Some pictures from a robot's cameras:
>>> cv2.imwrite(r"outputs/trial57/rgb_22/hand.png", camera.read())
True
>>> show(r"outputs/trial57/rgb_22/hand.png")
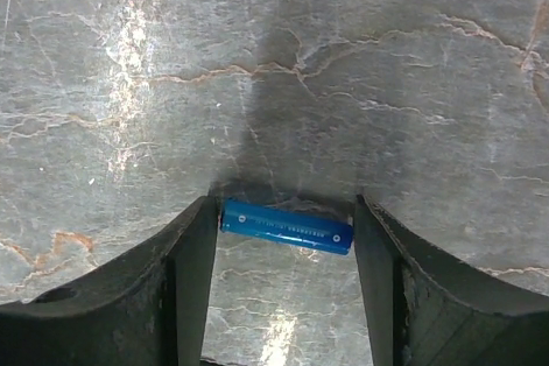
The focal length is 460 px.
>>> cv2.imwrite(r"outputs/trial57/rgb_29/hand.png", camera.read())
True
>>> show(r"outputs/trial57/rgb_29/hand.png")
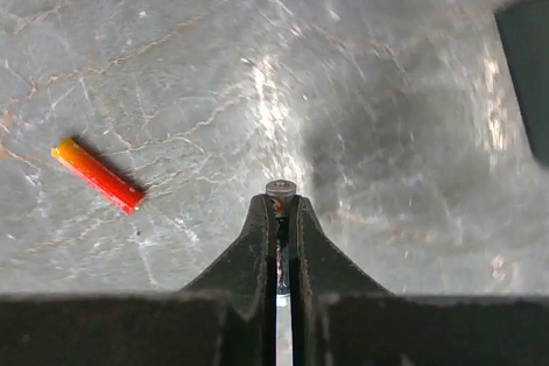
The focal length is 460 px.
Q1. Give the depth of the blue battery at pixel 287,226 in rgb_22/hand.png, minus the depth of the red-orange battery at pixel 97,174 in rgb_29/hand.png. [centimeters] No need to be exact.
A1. -5 cm

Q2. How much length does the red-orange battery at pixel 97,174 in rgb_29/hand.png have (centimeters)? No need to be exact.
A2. 4 cm

